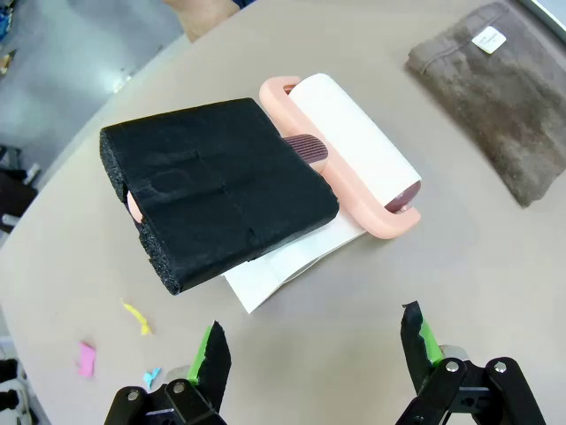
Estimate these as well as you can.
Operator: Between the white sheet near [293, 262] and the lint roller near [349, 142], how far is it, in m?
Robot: My estimate is 0.083 m.
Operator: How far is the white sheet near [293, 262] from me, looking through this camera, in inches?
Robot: I'd say 6.4 in.
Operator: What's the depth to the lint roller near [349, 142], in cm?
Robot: 19.1 cm or so.
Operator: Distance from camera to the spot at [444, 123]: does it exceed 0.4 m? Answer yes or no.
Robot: no
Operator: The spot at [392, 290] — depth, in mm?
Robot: About 226 mm from the camera.
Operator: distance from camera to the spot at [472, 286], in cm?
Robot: The spot at [472, 286] sits about 21.4 cm away.
